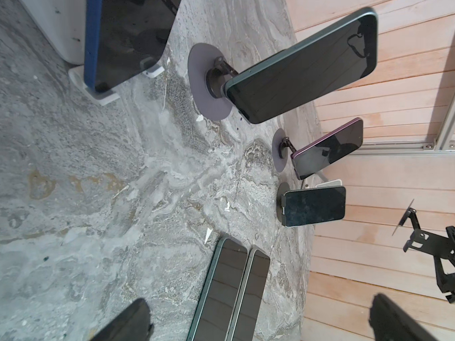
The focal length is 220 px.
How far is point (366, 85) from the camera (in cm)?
65.1
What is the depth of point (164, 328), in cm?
22.7
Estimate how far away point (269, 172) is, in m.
0.433
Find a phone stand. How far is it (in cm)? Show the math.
Pixel: (211, 71)
Endpoints: (206, 118), (215, 47)
Size in the image = √((215 - 206)² + (118 - 47)²) = 72 px
True size ≈ 8.5 cm
Distance = focal length × true size / size in the image = 220 × 8.5 / 72 = 26.0 cm
